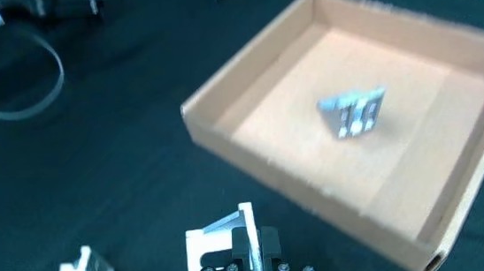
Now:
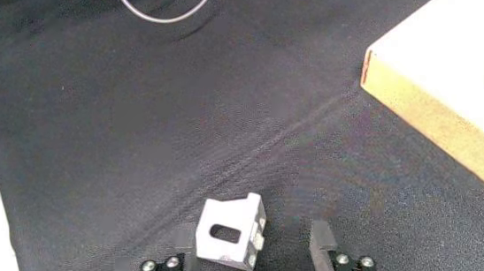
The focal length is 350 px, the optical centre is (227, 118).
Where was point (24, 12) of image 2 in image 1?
out of view
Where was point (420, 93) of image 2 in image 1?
[219, 137]
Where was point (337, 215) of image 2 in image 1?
[174, 253]
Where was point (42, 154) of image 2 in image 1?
out of view
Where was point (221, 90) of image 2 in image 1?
[77, 167]
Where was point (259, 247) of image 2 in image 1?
out of view
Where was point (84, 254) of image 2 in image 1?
out of view
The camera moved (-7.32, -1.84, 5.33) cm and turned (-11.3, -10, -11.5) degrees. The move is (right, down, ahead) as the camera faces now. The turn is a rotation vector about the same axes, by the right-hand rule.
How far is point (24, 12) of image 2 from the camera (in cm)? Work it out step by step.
Match in image 1: out of view, so can't triangulate
Depth ≈ 36.7 cm
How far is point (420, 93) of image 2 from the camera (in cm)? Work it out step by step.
Match in image 1: (219, 137)
Lens distortion: small
With the camera's turn undone = (219, 137) rotated by (11.3, 10, 11.5) degrees = (284, 72)
Shift in x = 284 - 420 = -136 px
Pixels from centre = 284 - 227 = 57 px
Depth = (focal length · move right - pixels from centre · move ahead) / shift = (350 · (-7.32) - 57 · 5.33) / (-136) = (-2562 - 303.81) / (-136) = -2865.81 / (-136) = 21.1 cm
